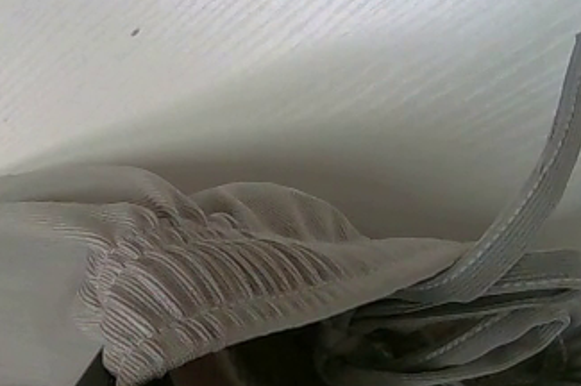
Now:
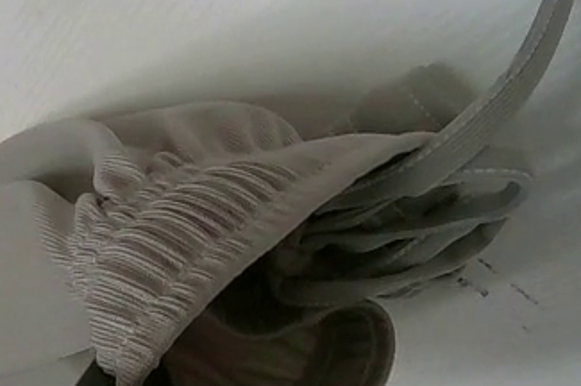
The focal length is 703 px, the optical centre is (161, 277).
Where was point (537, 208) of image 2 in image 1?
hidden
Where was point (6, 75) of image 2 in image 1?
[38, 110]
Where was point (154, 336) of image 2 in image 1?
moved
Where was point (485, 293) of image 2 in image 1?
hidden
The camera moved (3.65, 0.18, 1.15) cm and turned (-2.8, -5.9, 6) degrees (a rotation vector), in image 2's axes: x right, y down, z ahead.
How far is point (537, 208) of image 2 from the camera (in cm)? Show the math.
Same point in image 1: hidden, so can't triangulate
Depth by eye ≈ 21.3 cm
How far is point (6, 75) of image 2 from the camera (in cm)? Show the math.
Same point in image 1: (38, 110)
Lens distortion: small
With the camera's turn undone = (38, 110) rotated by (2.8, 5.9, -6) degrees = (92, 86)
Shift in x = 92 − 6 = 86 px
Pixels from centre = 92 − 161 = -69 px
Depth = (focal length × move right − pixels from centre × move ahead) / shift = (703 × 3.65 − (-69) × 1.15) / 86 = (2565.95 − (-79.35)) / 86 = 2645.3 / 86 = 30.8 cm
